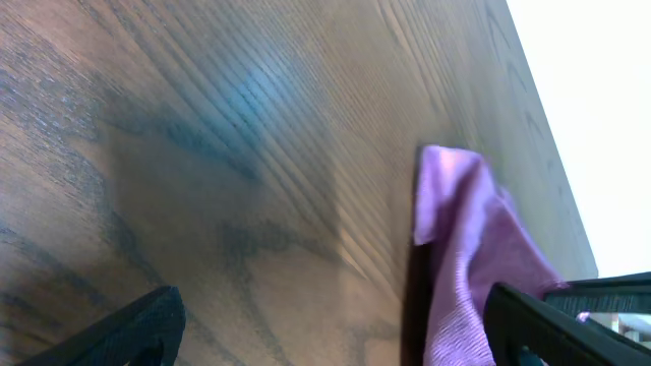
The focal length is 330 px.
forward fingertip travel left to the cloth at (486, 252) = 0.149m
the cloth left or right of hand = right
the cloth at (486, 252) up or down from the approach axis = down
